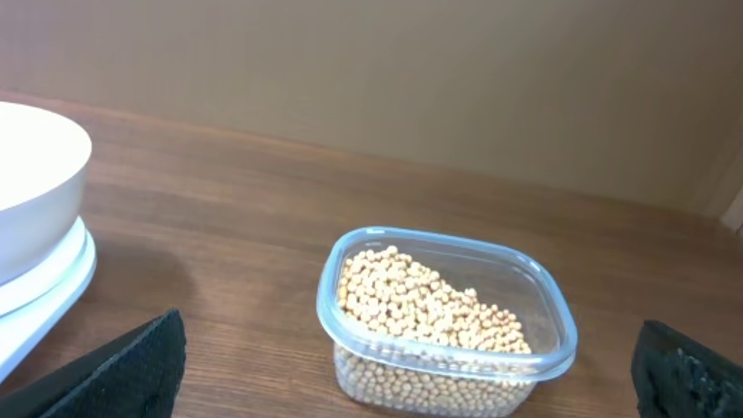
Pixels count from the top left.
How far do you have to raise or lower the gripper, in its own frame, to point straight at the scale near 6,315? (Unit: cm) 11.5cm down
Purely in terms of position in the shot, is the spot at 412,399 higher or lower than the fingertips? lower
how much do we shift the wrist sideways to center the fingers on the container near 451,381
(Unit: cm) 2.3cm to the right
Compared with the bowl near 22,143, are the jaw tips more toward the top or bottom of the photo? bottom
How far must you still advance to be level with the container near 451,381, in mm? approximately 118mm
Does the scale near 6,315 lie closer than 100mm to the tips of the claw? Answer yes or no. no
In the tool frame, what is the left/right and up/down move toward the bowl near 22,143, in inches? 11.1in to the left, then 1.9in down
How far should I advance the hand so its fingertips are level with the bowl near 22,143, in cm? approximately 23.5cm
